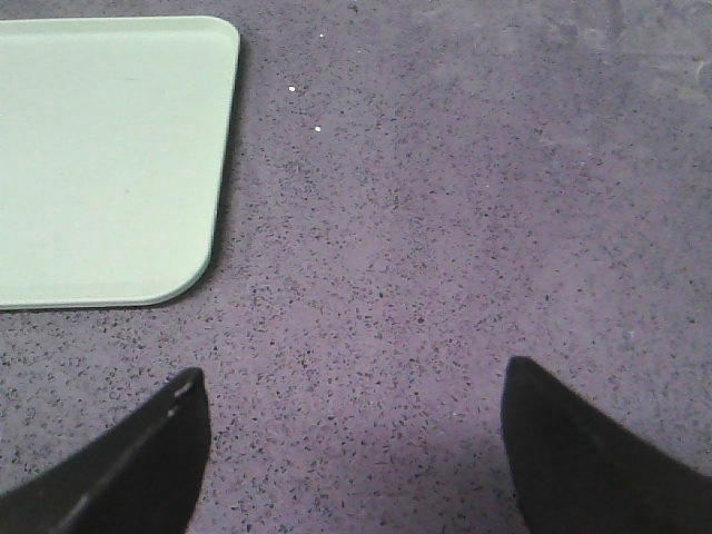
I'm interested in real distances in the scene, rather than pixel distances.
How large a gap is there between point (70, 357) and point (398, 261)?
18.8 centimetres

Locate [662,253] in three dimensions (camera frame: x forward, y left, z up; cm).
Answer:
(33.0, -18.5, 0.1)

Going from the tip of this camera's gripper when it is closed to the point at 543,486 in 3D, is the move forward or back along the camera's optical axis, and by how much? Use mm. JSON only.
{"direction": "back", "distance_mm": 21}

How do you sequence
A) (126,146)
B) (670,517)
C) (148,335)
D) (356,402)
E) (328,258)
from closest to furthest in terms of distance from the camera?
(670,517), (356,402), (148,335), (328,258), (126,146)

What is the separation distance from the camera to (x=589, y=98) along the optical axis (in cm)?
41.0

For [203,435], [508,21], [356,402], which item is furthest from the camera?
[508,21]

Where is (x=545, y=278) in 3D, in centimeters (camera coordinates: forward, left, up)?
(32.1, -11.3, -1.4)

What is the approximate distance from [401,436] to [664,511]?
0.216 meters

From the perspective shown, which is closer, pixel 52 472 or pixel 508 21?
pixel 52 472

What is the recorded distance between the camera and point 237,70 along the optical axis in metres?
0.430

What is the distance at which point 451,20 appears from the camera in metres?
0.468

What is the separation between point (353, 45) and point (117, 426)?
1.357ft

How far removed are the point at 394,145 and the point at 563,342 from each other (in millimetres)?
173

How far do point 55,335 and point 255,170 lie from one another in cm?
15.6

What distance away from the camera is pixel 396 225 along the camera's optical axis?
0.344 m

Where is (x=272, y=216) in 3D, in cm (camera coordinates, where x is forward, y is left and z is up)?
(34.8, 5.1, 2.4)

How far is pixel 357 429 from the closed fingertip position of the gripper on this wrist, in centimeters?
16.5

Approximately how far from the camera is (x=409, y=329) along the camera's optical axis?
0.303m

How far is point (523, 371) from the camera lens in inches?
4.17

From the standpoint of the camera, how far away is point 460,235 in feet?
1.112

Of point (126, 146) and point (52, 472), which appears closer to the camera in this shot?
point (52, 472)

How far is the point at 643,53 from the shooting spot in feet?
1.442

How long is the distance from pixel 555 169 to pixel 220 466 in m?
0.276

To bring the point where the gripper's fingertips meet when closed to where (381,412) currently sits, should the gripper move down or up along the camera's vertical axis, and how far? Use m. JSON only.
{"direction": "down", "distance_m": 0.048}

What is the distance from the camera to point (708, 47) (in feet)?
1.454

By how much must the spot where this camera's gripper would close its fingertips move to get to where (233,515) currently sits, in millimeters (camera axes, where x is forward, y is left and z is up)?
(135, 57, -87)

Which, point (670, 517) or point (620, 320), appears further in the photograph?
point (620, 320)
